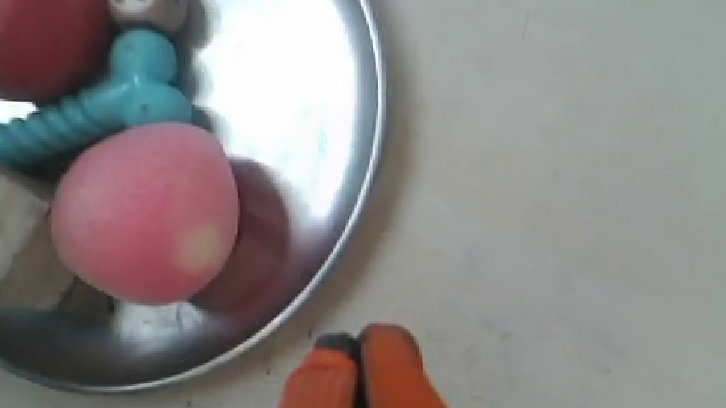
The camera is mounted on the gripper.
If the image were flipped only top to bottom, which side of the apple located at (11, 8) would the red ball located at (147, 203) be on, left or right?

right

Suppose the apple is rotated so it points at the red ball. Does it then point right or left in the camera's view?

right

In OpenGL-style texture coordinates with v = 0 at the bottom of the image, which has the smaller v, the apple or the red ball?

the red ball

